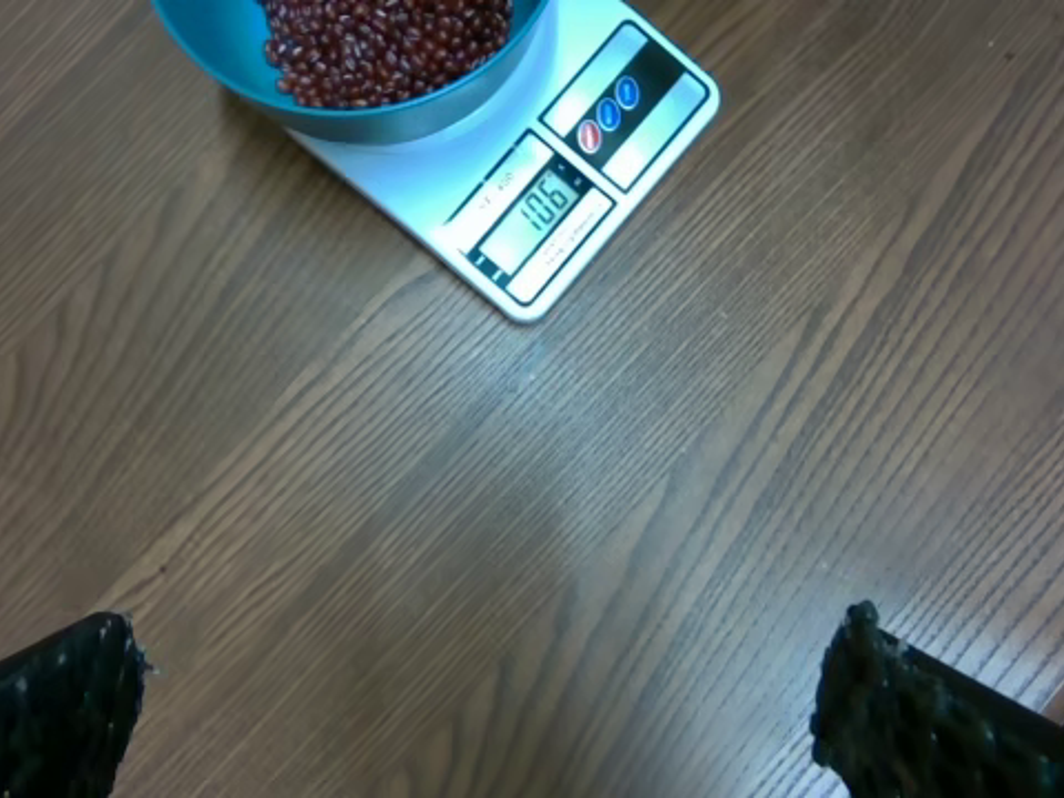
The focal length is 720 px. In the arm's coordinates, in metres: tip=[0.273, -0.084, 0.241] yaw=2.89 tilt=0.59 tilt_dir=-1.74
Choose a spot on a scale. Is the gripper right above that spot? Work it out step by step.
Scale: at (581, 171)
Spot straight below the gripper: (517, 541)
Error right in the image ≈ 0.030 m
Error up in the image ≈ 0.175 m
Image right, in the arm's axes = (cos(yaw), sin(yaw)) = (cos(2.89), sin(2.89)) = (-0.969, 0.249)
Image up, in the arm's axes = (-sin(yaw), cos(yaw)) = (-0.249, -0.969)
Move = error right × image right + error up × image up = 0.030 × (-0.969, 0.249) + 0.175 × (-0.249, -0.969) = (-0.073, -0.162) m
Target = tip + move = (0.273, -0.084) + (-0.073, -0.162) = (0.200, -0.246) m
Length of the move = √((-0.073)² + (-0.162)²) = 0.178 m
Lined up (within 0.02 m)? 0.178 ≥ 0.02, so no
